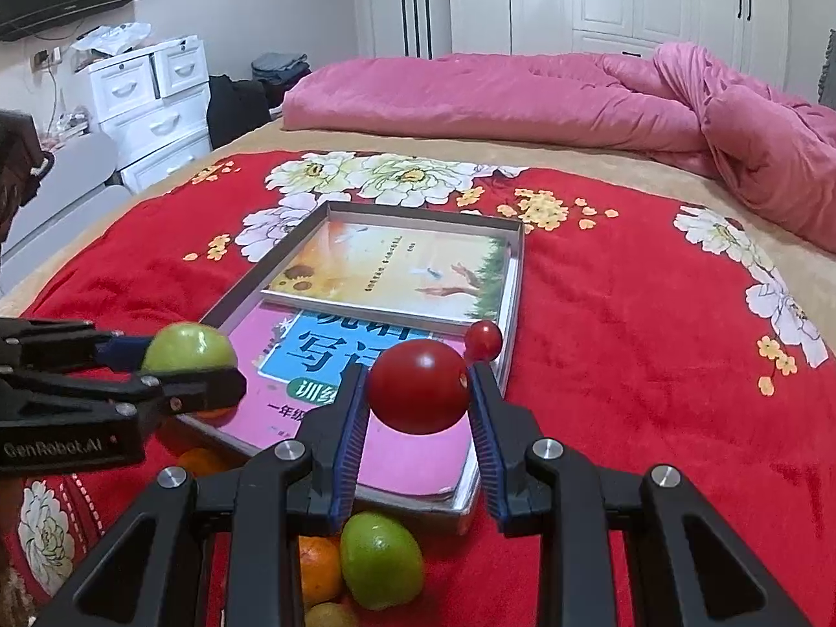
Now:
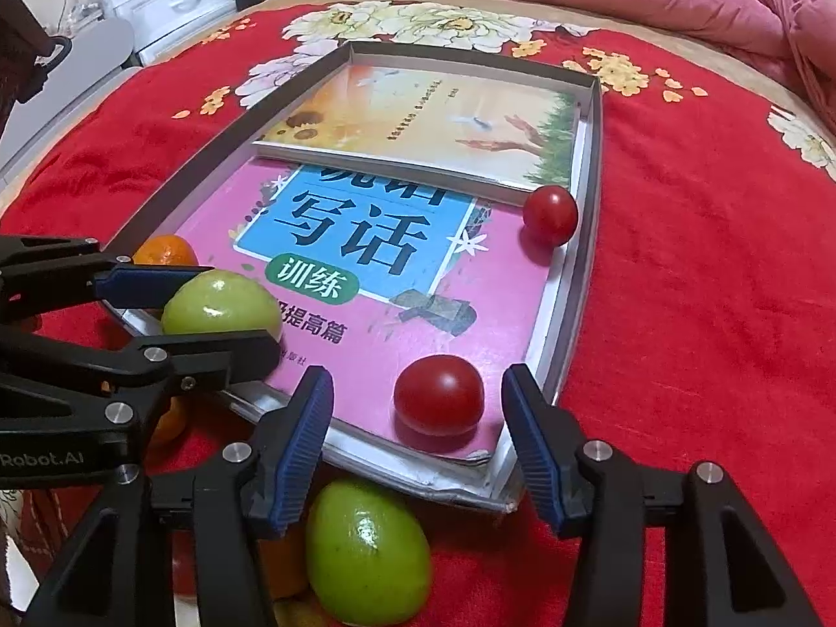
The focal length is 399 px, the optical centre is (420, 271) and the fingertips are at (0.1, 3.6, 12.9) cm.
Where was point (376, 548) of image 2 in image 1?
[387, 546]
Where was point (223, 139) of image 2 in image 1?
[238, 289]
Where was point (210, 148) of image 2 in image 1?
[229, 296]
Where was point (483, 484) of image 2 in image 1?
[449, 509]
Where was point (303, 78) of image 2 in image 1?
[293, 236]
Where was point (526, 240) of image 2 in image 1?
[467, 359]
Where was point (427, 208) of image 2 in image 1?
[397, 342]
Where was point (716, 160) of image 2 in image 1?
[620, 272]
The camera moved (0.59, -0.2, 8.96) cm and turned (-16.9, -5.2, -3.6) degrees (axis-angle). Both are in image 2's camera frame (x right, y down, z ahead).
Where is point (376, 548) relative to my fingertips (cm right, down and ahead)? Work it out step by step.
In image 1: (387, 546)
Lens distortion: too large to triangulate
Depth: about 9.2 cm
Right of the camera: about -1.2 cm
Down from the camera: about 7.8 cm
From the fingertips = (right, down, depth) - fingertips = (-1.2, 7.8, 9.2) - (0.1, 3.6, 12.9) = (-1.3, 4.2, -3.7) cm
If I closed now, would that point be between the fingertips? no
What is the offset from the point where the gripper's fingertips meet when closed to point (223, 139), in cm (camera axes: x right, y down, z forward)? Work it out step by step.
In image 1: (238, 289)
Lens distortion: too large to triangulate
Depth: about 23.2 cm
Right of the camera: about -13.1 cm
Down from the camera: about -8.8 cm
From the fingertips = (right, down, depth) - fingertips = (-13.1, -8.8, 23.2) - (0.1, 3.6, 12.9) = (-13.2, -12.4, 10.3) cm
If I closed now, would that point be between the fingertips? no
